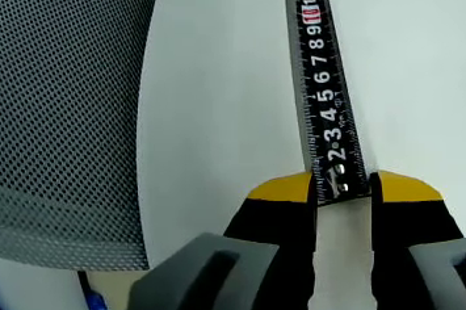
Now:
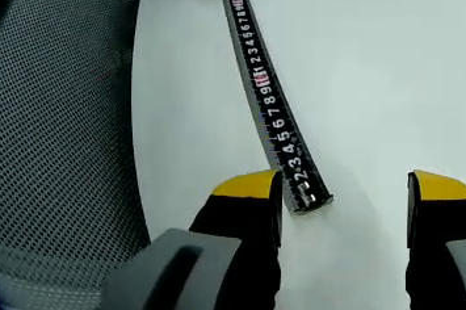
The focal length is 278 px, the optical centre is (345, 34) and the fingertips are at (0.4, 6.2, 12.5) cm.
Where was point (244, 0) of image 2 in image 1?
out of view
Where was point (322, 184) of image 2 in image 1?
[362, 171]
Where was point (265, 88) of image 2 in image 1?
[314, 27]
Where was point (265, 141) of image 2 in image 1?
[300, 96]
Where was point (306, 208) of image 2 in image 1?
[334, 199]
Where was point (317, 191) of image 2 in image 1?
[353, 179]
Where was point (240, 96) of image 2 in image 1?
[280, 32]
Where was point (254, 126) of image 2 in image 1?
[289, 71]
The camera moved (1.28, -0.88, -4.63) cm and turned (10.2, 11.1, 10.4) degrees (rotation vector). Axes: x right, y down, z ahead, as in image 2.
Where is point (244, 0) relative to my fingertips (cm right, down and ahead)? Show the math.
Same point in image 1: out of view, so can't triangulate
Depth: about 26.1 cm
Right of the camera: about -10.0 cm
Down from the camera: about -3.4 cm
From the fingertips = (right, down, depth) - fingertips = (-10.0, -3.4, 26.1) - (0.4, 6.2, 12.5) = (-10.4, -9.6, 13.6) cm
Is that point where the fingertips would close? no
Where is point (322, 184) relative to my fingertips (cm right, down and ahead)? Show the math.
Same point in image 1: (362, 171)
Lens distortion: too large to triangulate
Depth: about 15.4 cm
Right of the camera: about -1.4 cm
Down from the camera: about 9.3 cm
From the fingertips = (right, down, depth) - fingertips = (-1.4, 9.3, 15.4) - (0.4, 6.2, 12.5) = (-1.8, 3.1, 2.9) cm
Is that point where the fingertips would close? no
